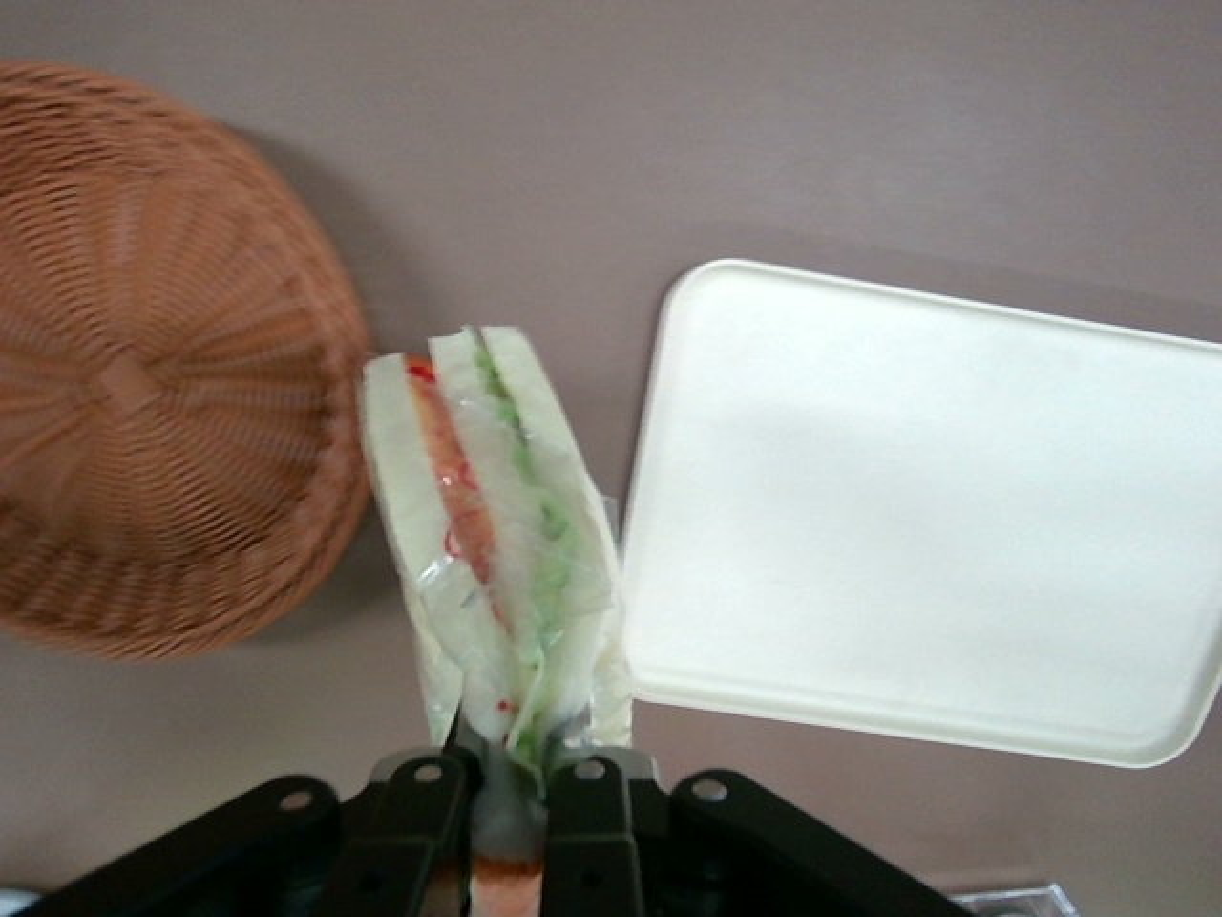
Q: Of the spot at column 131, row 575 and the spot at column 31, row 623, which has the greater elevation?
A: The spot at column 31, row 623 is higher.
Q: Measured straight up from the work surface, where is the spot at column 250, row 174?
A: Its height is 5.1 cm.
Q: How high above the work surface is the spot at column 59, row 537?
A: It's 1.6 cm up.
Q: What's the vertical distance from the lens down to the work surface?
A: The camera is at 40.9 cm.
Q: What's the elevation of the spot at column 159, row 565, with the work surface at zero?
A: Its height is 1.6 cm.
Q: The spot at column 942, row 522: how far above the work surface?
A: Its height is 0.0 cm.
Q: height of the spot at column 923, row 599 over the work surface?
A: It's 0.0 cm up.
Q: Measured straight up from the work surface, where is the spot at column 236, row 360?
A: Its height is 1.6 cm.
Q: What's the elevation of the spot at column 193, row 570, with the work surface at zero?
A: Its height is 1.9 cm.
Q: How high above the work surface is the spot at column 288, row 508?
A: Its height is 2.0 cm.
